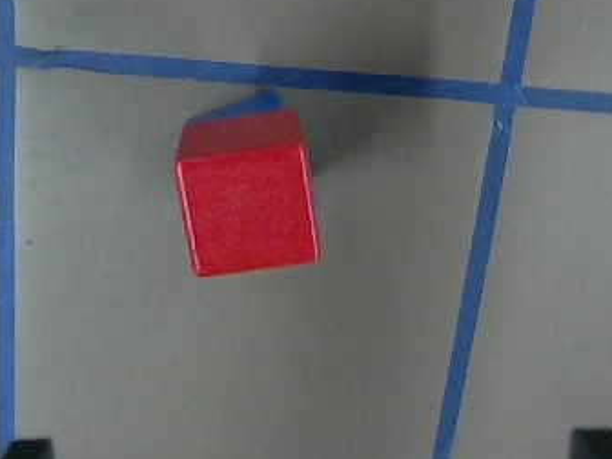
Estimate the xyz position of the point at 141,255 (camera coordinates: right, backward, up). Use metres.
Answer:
(-0.083, -0.424, -0.013)

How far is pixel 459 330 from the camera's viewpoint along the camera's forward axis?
0.452 m

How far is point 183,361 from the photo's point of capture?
0.449 meters

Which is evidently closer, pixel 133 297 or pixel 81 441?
pixel 133 297

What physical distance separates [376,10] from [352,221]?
105 millimetres

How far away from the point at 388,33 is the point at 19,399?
270 millimetres

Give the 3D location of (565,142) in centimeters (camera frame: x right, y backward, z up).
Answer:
(12.4, -41.5, 4.2)

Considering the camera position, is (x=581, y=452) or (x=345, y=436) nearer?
(x=581, y=452)

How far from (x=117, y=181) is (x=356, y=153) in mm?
117

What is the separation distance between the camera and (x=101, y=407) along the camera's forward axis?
0.456 m

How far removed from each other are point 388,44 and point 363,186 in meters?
0.071

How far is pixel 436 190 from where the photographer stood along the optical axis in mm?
421

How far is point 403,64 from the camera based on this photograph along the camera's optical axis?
39.5 cm

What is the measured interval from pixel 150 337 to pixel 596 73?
256 mm

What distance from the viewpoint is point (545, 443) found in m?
0.483

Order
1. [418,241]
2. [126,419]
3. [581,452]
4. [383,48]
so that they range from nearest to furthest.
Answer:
[581,452]
[383,48]
[418,241]
[126,419]

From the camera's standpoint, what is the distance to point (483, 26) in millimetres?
391

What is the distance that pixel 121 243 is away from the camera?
1.380ft

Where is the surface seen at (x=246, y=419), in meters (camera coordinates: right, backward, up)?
(-0.032, -0.465, -0.102)

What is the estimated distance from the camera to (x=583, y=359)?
18.25 inches

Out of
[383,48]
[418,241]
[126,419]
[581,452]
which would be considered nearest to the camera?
[581,452]

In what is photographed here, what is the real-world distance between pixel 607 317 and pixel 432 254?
99mm
